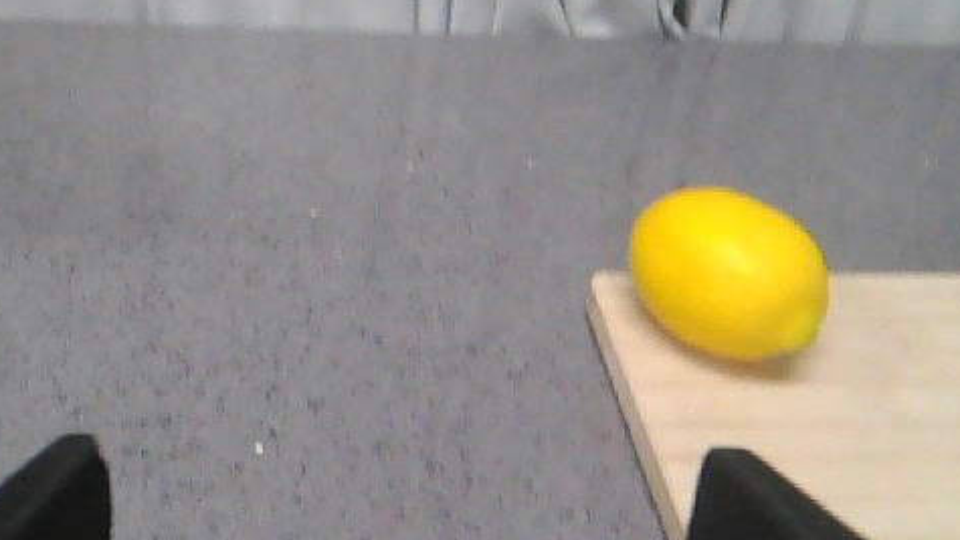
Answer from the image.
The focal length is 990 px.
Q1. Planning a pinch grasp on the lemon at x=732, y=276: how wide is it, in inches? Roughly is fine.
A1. The lemon at x=732, y=276: about 3 in.

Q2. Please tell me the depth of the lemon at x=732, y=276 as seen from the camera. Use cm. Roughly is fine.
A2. Around 39 cm.

